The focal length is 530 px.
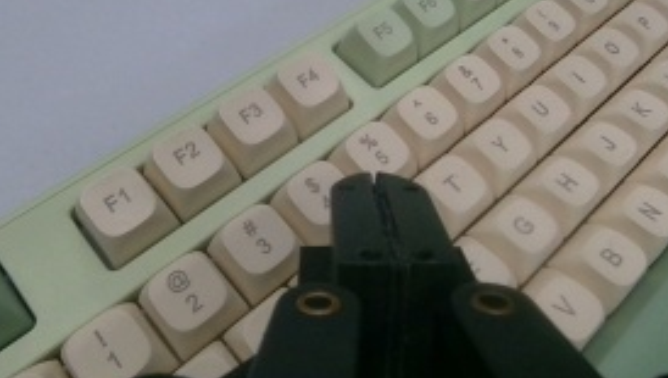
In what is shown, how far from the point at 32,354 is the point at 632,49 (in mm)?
183

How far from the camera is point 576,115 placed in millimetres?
154

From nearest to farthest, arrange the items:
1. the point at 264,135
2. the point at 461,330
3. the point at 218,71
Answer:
the point at 461,330, the point at 264,135, the point at 218,71

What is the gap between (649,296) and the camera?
0.411 feet

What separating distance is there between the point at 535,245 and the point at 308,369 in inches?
3.40

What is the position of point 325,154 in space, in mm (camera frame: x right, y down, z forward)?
(-2, -9, 140)

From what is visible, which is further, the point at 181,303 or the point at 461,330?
the point at 181,303

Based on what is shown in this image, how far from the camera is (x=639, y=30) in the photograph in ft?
0.559

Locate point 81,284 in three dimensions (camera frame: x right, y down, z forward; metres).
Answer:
(-0.057, 0.021, 0.117)

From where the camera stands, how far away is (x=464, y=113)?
0.147 metres

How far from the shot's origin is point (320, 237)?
0.406 ft

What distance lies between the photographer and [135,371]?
0.103 meters

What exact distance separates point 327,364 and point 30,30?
7.71 inches

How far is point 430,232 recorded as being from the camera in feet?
0.267

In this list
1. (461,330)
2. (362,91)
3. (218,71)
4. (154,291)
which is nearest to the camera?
(461,330)

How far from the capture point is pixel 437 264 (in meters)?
0.075

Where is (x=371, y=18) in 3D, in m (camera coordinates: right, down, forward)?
(0.011, -0.049, 0.152)

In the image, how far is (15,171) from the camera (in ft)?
0.537

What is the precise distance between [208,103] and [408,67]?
5.9 cm

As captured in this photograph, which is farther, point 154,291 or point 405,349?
point 154,291

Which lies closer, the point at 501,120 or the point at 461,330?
the point at 461,330

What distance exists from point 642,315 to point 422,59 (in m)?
0.090

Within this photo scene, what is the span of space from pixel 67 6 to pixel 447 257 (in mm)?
195
